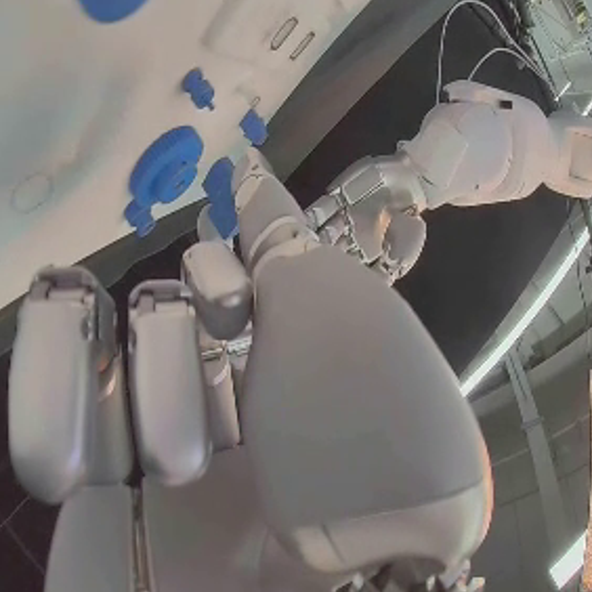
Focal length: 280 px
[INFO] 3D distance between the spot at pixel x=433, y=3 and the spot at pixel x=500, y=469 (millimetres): 2913
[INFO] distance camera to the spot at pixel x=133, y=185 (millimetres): 175
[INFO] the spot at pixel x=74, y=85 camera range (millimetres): 82
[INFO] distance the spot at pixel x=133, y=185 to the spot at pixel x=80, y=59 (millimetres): 104
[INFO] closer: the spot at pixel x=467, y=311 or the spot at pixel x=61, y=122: spot at pixel x=61, y=122
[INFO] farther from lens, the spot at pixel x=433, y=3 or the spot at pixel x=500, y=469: spot at pixel x=500, y=469
